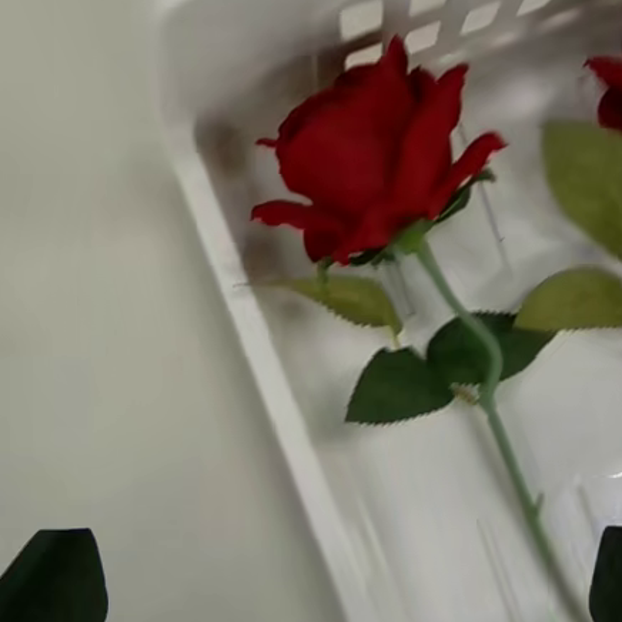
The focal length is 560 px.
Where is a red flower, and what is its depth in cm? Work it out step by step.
Location: (370, 156)
Edges: (323, 90), (415, 220)
Apparent span = √((415 - 323)² + (220 - 90)²) = 159 px
Real span ≈ 5.4 cm
Depth = focal length × real span / apparent span = 560 × 5.4 / 159 = 19.0 cm
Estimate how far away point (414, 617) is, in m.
0.267
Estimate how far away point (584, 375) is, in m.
0.255
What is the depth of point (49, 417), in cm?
27.6
